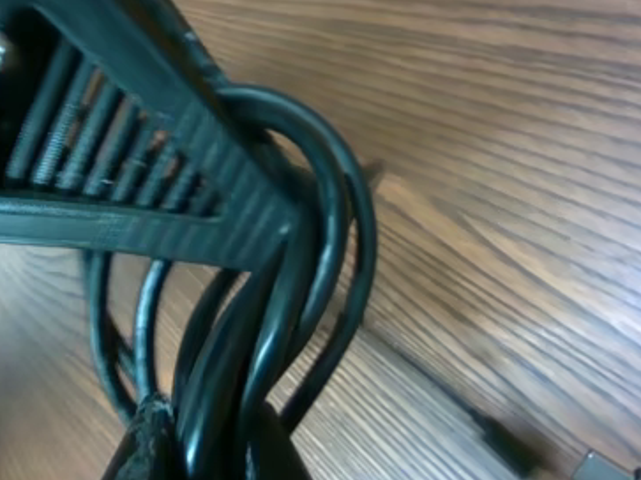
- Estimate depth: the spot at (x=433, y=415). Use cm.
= 26.1
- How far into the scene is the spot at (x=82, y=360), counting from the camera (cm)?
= 37.3
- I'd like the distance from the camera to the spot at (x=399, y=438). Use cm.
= 26.5
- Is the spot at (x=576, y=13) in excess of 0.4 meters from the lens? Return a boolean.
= false
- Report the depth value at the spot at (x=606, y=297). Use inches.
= 9.5
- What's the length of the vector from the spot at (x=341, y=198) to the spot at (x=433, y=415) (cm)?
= 18.0
